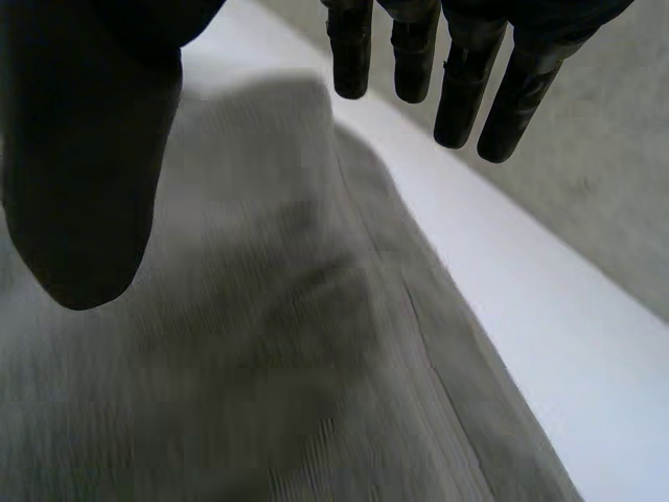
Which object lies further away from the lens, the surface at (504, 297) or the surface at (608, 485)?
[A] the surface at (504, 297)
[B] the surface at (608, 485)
A
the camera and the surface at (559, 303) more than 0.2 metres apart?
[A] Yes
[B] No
A
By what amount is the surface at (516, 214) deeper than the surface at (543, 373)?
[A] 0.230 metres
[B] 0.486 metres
A
